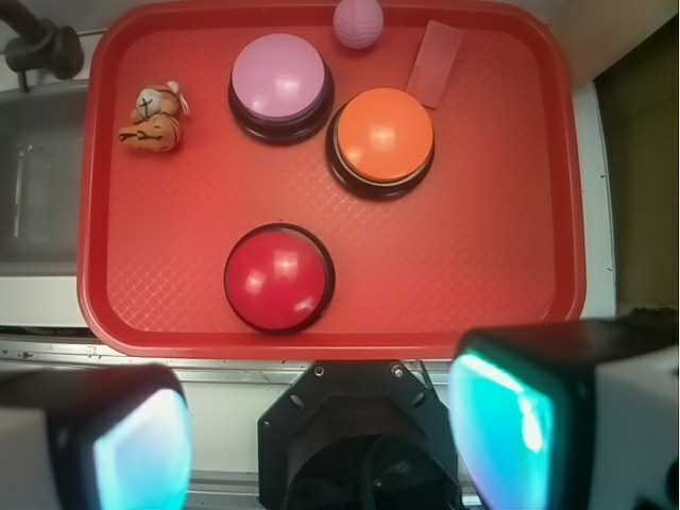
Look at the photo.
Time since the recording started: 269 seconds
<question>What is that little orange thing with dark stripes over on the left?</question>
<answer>It looks like a small toy tiger.</answer>
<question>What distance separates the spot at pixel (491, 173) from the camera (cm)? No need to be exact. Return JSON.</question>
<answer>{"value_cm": 30}</answer>
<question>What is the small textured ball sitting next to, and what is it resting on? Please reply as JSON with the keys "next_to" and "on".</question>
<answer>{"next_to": "pink button", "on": "red tray"}</answer>
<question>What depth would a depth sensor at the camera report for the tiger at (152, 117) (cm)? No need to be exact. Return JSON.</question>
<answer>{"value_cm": 28}</answer>
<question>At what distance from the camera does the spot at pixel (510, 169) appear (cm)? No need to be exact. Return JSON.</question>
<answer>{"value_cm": 30}</answer>
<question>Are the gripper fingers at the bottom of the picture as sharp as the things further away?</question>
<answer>No, the gripper fingers look blurry while the things further away are clearer.</answer>
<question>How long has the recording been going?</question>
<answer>269 seconds</answer>
